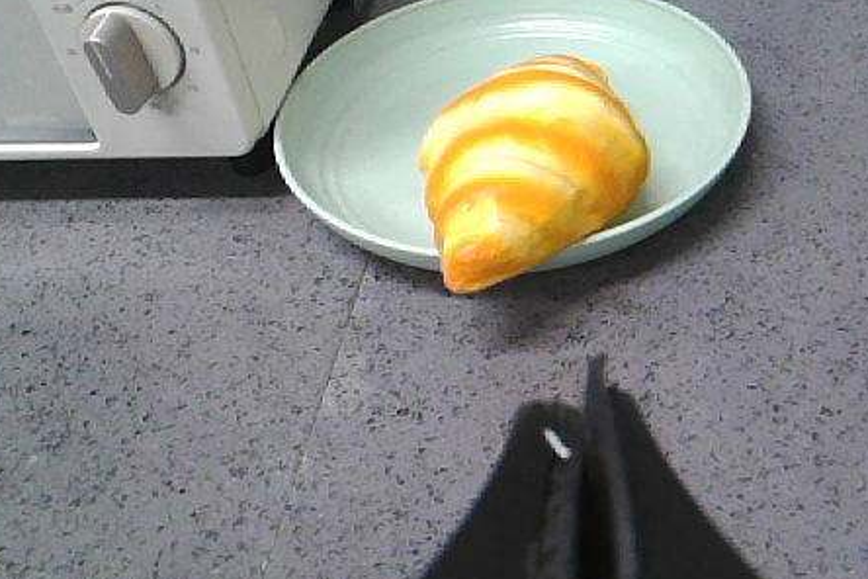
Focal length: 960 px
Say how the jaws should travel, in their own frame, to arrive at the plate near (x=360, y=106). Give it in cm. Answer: Move 9.6 centimeters left, 3.8 centimeters down and 32.4 centimeters forward.
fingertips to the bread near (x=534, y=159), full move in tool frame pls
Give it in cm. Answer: In the end effector's own frame, reaching the bread near (x=534, y=159) takes a move of 1.3 centimeters left, 2.4 centimeters down and 20.2 centimeters forward.
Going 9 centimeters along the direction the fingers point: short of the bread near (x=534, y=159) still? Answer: Yes.
